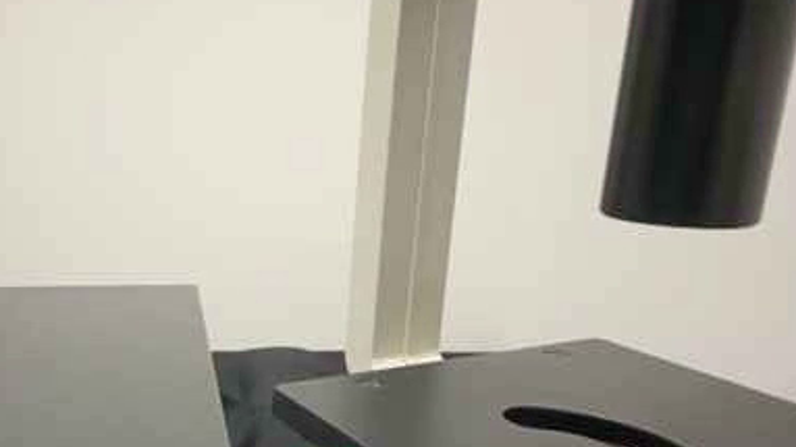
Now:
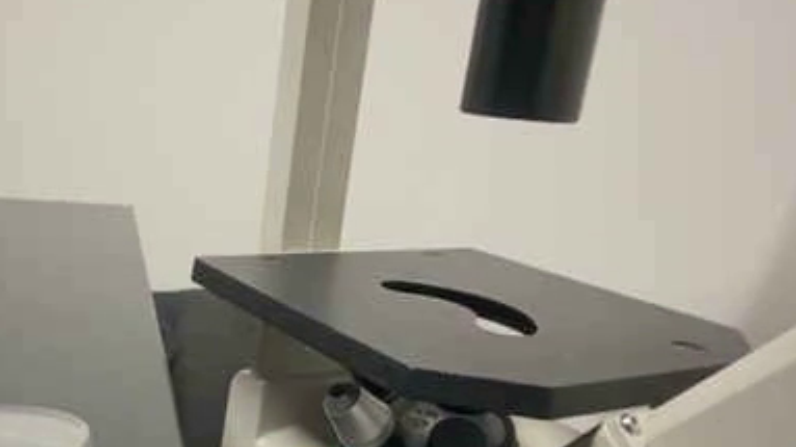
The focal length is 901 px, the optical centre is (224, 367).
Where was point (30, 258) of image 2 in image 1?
[86, 378]
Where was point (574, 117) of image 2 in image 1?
[754, 218]
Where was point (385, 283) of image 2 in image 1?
[508, 413]
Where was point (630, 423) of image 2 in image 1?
out of view
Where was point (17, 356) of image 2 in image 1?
out of view
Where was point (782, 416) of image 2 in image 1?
out of view
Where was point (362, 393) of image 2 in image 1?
out of view
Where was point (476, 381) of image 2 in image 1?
out of view
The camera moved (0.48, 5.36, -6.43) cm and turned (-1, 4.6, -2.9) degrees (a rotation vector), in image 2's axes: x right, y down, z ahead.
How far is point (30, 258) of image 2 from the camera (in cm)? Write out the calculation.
In image 1: (86, 378)
Lens distortion: small
Corrected for the turn = (86, 378) rotated by (1, -4.6, 2.9) degrees = (11, 353)
Shift in y = 353 - 258 = 95 px
Pixels from centre = 353 - 367 = -14 px
Depth = (focal length × move down - pixels from centre × move ahead) / shift = (901 × 5.36 - (-14) × (-6.43)) / 95 = (4829.36 - 90.02) / 95 = 4739.34 / 95 = 49.9 cm
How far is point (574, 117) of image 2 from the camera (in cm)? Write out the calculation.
In image 1: (754, 218)
Lens distortion: too large to triangulate
Depth by eye ≈ 34.9 cm
